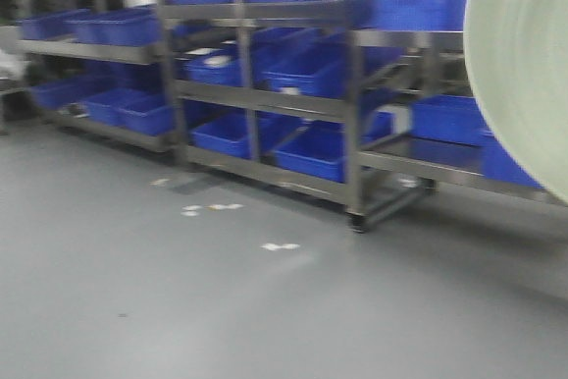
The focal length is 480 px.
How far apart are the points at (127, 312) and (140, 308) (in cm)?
5.2
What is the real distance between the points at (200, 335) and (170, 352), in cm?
11.9
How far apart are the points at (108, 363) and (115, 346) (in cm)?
10.1
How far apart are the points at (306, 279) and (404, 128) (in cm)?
98.5
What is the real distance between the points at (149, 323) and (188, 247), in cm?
60.2
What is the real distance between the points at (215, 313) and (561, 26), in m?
1.557
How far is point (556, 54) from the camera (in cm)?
24.2
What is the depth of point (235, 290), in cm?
183.0
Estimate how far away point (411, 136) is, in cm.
232.2
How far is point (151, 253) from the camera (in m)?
2.062
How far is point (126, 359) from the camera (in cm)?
147.2
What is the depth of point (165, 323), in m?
1.664
